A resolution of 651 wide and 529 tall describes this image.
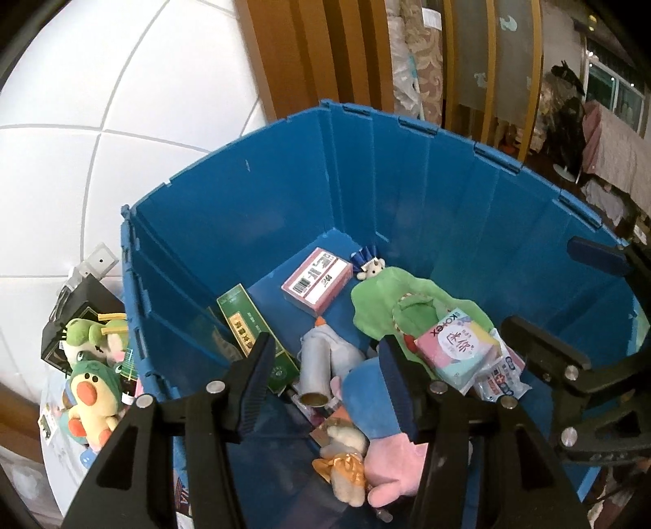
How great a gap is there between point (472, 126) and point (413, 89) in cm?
53.3

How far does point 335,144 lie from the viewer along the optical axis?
0.42 meters

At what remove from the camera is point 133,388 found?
313 mm

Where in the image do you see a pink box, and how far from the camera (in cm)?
[317, 281], 45.2 cm

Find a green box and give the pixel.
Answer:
(252,334)

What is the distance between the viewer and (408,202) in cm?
36.3

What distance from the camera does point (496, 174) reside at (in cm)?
22.0

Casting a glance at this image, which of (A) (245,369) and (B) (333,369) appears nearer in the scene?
(A) (245,369)

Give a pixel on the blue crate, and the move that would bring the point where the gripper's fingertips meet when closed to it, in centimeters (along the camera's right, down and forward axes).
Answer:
(252, 212), offset (-13.0, -15.0, 30.5)

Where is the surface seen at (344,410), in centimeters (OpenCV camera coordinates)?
(2.6, 17.5, 28.9)

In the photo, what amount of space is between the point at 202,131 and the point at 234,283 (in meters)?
0.44

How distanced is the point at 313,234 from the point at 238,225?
0.18 metres

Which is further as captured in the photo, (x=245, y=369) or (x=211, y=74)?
(x=211, y=74)

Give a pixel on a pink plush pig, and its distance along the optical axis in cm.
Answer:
(391, 460), 19.8 cm

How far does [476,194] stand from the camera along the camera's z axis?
257 millimetres

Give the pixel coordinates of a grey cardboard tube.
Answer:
(315, 372)

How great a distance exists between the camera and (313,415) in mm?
340

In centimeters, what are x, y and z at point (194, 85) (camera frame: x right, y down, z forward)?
(-34.0, -49.5, 44.7)

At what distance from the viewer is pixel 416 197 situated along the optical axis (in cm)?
34.4

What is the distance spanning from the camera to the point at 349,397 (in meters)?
0.26

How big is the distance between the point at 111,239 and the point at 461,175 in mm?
815
